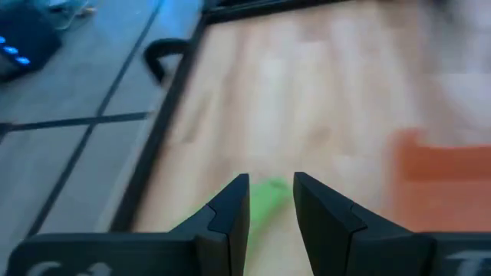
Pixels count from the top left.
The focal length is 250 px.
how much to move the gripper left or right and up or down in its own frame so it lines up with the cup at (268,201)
1.1 cm to the right / 9.8 cm down.
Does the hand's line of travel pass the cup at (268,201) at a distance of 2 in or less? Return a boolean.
False
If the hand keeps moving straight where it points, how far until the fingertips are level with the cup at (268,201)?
About 13.0 cm.
